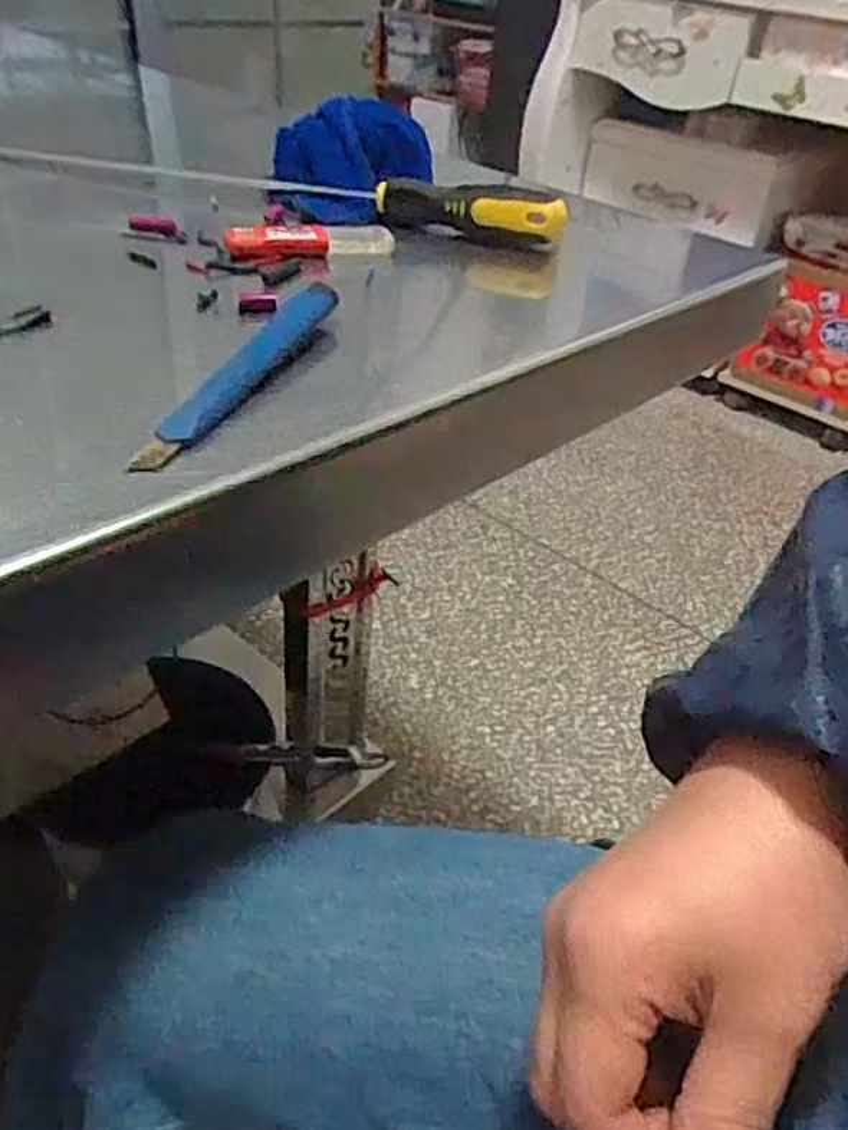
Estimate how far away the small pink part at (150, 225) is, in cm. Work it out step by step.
Opposite edges: (127, 220), (179, 228)
True span parallel to the image plane ≈ 2.7 cm
Apparent span = √((179 − 127)² + (228 − 220)²) = 53 px
Focal length ≈ 850 px
Depth = focal length × true span / apparent span = 850 × 2.7 / 53 = 43.3 cm
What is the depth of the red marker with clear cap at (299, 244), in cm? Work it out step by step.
Opposite edges: (224, 244), (395, 244)
True span parallel to the image plane ≈ 8.7 cm
Apparent span = 395 − 224 = 171 px
Depth = focal length × true span / apparent span = 850 × 8.7 / 171 = 43.2 cm
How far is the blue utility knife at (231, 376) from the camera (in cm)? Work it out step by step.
Opposite edges: (143, 472), (332, 287)
True span parallel to the image plane ≈ 9.7 cm
Apparent span = √((332 − 143)² + (472 − 287)²) = 264 px
Depth = focal length × true span / apparent span = 850 × 9.7 / 264 = 31.2 cm
